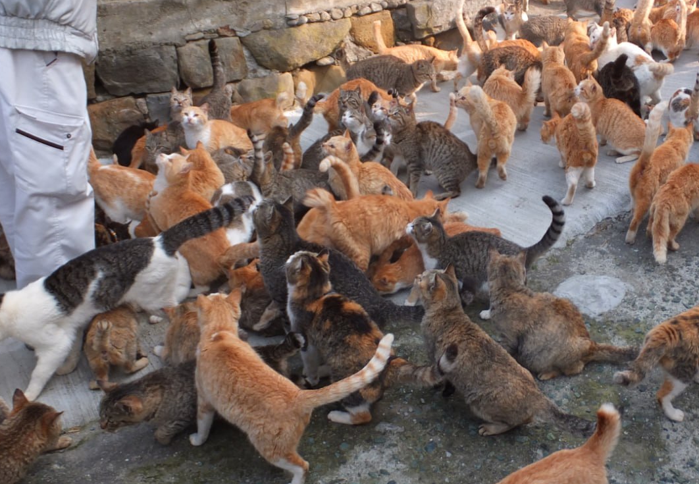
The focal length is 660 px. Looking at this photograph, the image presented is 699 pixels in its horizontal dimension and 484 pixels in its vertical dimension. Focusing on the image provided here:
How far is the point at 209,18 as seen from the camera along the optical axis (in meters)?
6.19

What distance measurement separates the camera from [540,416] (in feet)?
10.2

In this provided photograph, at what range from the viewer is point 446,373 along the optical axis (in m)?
3.18

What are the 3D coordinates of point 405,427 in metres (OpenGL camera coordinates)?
(0.29, -0.95, -3.38)

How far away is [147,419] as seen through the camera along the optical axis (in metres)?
3.30

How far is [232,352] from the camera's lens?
3072mm

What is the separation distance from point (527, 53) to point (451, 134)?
208 centimetres

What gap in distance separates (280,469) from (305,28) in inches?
193

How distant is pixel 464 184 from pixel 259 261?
238 cm

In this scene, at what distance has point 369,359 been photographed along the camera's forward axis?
3.22 meters

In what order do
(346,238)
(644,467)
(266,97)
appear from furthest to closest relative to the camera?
(266,97) → (346,238) → (644,467)

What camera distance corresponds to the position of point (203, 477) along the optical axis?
10.3 ft

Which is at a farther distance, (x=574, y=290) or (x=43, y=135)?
(x=574, y=290)

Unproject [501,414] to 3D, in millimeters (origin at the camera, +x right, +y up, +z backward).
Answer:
(724, -819, -3126)

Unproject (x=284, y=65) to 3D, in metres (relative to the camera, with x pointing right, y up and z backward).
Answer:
(-0.67, 1.84, -6.80)

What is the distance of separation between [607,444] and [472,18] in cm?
659

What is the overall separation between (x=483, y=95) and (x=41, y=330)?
375cm

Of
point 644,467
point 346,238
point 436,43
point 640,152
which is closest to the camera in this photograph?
point 644,467

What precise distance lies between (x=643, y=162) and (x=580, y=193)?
70 cm

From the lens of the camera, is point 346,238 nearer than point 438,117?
Yes

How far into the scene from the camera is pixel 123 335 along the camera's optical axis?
12.2 feet

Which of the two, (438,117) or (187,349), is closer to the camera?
(187,349)

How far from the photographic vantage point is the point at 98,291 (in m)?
3.70
